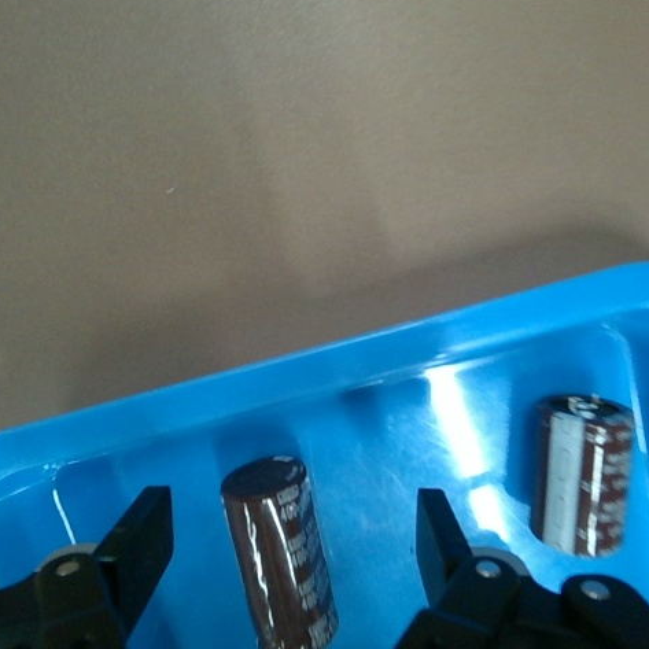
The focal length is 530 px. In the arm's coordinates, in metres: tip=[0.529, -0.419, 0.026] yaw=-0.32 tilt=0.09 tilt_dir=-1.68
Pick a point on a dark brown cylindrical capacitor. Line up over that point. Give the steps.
Dark brown cylindrical capacitor: at (265, 494)
Spot straight below the gripper: (294, 517)
Gap right in the picture: about -0.008 m
Gap up in the picture: about 0.008 m
Picture right, in the arm's axes = (cos(yaw), sin(yaw)) = (cos(-0.32), sin(-0.32)) = (0.949, -0.315)
Picture up, in the arm's axes = (-sin(yaw), cos(yaw)) = (0.315, 0.949)
Move = gap right * picture right + gap up * picture up = -0.008 * (0.949, -0.315) + 0.008 * (0.315, 0.949) = (-0.005, 0.010) m
New position = tip + move = (0.529, -0.419) + (-0.005, 0.010) = (0.524, -0.409) m
Distance to move = sqrt((-0.005)^2 + 0.010^2) = 0.011 m
Lined up before moving (within 0.02 m)? 0.011 < 0.02, so yes
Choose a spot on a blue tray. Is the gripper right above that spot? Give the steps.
Blue tray: at (391, 412)
Spot straight below the gripper: (294, 517)
Gap right in the picture: about 0.035 m
Gap up in the picture: about 0.025 m
Picture right, in the arm's axes = (cos(yaw), sin(yaw)) = (cos(-0.32), sin(-0.32)) = (0.949, -0.315)
Picture up, in the arm's axes = (-sin(yaw), cos(yaw)) = (0.315, 0.949)
Move = gap right * picture right + gap up * picture up = 0.035 * (0.949, -0.315) + 0.025 * (0.315, 0.949) = (0.041, 0.013) m
New position = tip + move = (0.529, -0.419) + (0.041, 0.013) = (0.570, -0.406) m
Distance to move = sqrt(0.041^2 + 0.013^2) = 0.043 m
Lined up (within 0.02 m)? 0.043 >= 0.02, so no
